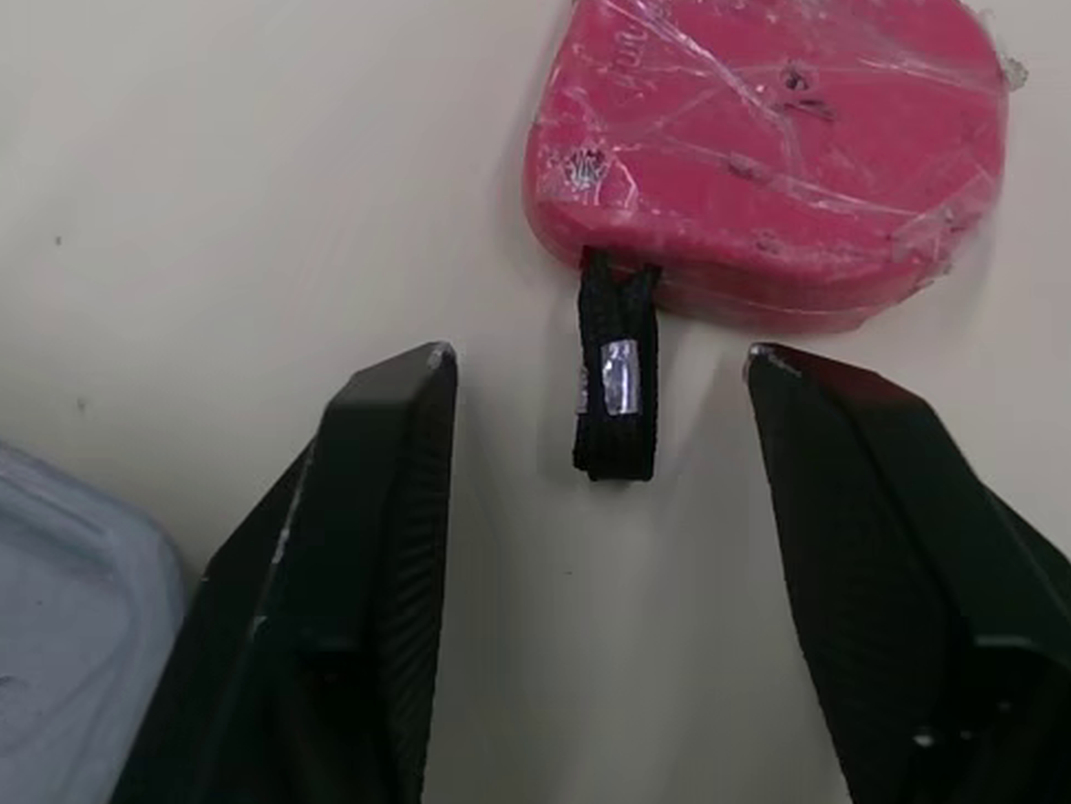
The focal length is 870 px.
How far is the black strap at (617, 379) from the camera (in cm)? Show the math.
Actual size ≈ 2.3 cm
Opposite edges: (614, 478), (620, 282)
Apparent size = √((620 - 614)² + (478 - 282)²) = 196 px
Distance = focal length · actual size / apparent size = 870 · 2.3 / 196 = 10.2 cm
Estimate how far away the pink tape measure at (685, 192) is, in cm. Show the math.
Actual size ≈ 5.1 cm
Opposite edges: (526, 153), (951, 258)
Apparent size = √((951 - 526)² + (258 - 153)²) = 438 px
Distance = focal length · actual size / apparent size = 870 · 5.1 / 438 = 10.1 cm
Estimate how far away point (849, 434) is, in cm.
8.3
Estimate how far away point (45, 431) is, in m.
0.098
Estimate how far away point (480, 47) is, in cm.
12.5
